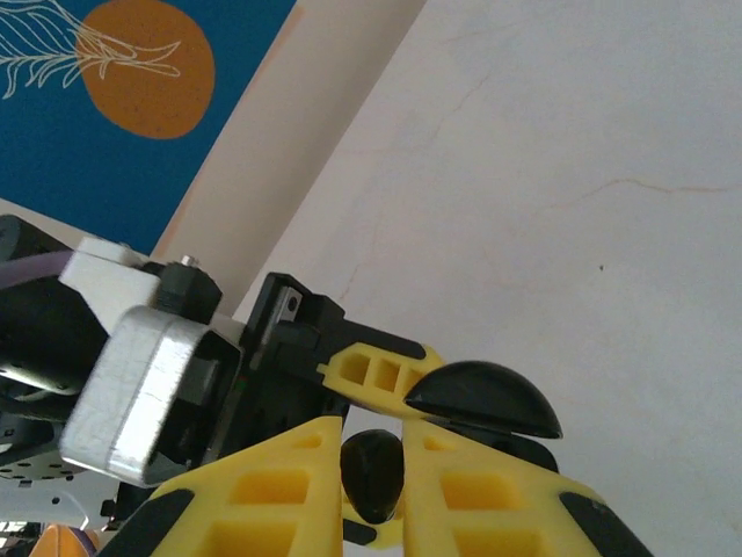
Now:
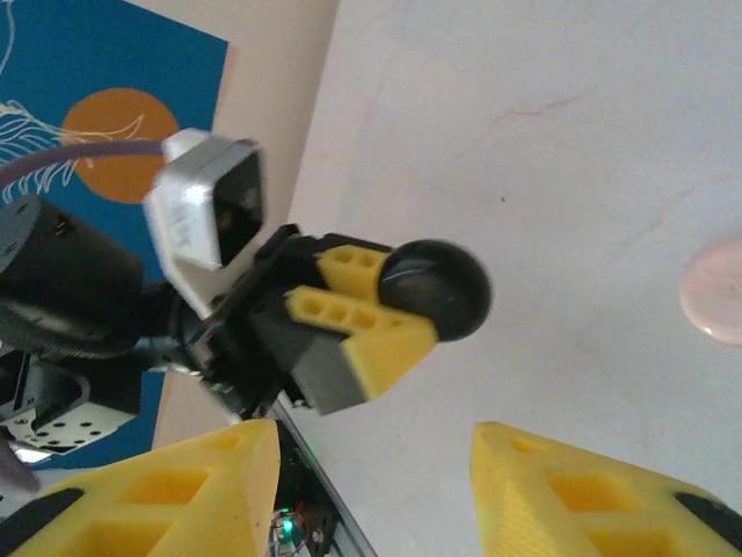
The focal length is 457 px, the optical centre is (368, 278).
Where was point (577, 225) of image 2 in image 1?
[697, 323]
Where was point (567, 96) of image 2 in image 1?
[709, 185]
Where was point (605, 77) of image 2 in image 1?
out of view
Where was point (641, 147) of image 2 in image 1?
out of view
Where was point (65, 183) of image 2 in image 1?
[66, 85]
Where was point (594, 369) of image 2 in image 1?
[691, 485]
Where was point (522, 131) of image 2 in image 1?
[641, 203]
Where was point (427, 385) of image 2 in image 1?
hidden
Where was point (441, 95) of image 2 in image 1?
[540, 135]
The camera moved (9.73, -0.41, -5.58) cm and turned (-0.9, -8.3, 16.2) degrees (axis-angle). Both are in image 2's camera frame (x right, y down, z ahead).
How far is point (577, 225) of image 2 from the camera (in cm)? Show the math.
In image 1: (697, 323)
Lens distortion: small
Without the rotation = (697, 323) rotated by (0.9, 8.3, -16.2) degrees = (808, 205)
Parallax in x = 808 - 577 = 231 px
Pixels from centre = 808 - 368 = 440 px
Depth = (focal length * move right - pixels from centre * move ahead) / parallax = (457 * 9.73 - 440 * (-5.58)) / 231 = (4446.61 - (-2455.2)) / 231 = 6901.81 / 231 = 29.9 cm
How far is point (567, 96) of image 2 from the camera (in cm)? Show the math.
In image 1: (709, 185)
Lens distortion: small
Without the rotation = (709, 185) rotated by (0.9, 8.3, -16.2) degrees = (778, 51)
Parallax in x = 778 - 567 = 211 px
Pixels from centre = 778 - 368 = 410 px
Depth = (focal length * move right - pixels from centre * move ahead) / parallax = (457 * 9.73 - 410 * (-5.58)) / 211 = (4446.61 - (-2287.8)) / 211 = 6734.41 / 211 = 31.9 cm
